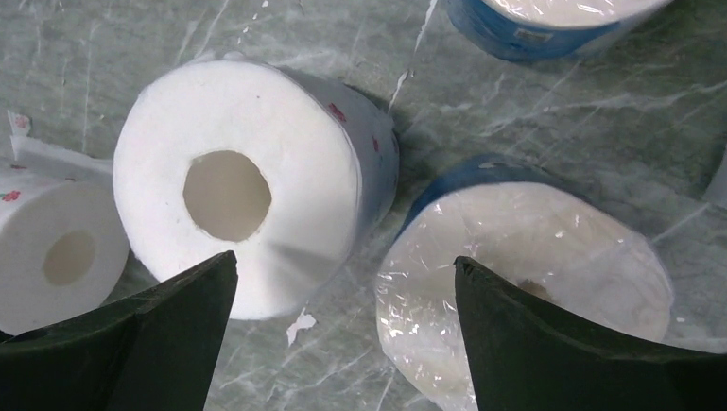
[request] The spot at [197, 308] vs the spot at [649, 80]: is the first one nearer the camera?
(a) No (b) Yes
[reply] b
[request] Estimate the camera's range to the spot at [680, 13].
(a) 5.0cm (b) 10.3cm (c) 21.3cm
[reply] c
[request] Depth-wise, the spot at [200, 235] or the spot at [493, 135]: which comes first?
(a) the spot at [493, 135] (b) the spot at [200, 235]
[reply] b
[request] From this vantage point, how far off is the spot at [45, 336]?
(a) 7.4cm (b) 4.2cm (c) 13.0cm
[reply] a
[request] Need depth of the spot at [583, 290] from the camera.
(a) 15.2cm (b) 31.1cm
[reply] a
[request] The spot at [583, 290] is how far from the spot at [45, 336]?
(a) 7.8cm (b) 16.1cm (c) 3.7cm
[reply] b
